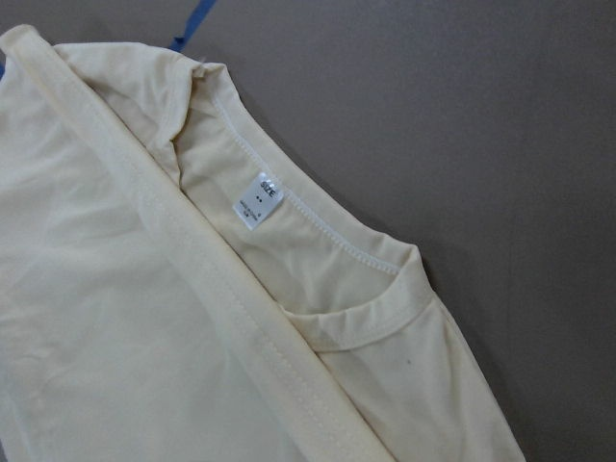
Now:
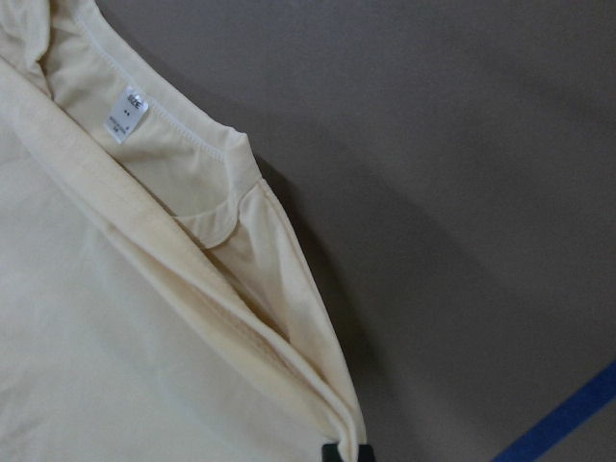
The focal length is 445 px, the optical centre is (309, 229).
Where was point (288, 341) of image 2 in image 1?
out of view
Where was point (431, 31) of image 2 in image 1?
out of view
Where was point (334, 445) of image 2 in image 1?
out of view
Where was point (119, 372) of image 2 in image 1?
out of view
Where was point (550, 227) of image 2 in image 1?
out of view
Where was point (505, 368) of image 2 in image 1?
out of view
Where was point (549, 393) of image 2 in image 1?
out of view
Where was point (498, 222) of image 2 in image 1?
out of view
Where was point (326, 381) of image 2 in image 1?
out of view
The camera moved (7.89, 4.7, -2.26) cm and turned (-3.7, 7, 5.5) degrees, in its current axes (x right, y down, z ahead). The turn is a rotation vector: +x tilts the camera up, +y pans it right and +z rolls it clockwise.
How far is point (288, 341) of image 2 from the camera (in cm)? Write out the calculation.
Same point in image 1: out of view, so can't triangulate
Depth ≈ 19.1 cm
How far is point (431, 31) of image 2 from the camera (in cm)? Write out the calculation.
Same point in image 1: out of view, so can't triangulate
Depth ≈ 18.5 cm
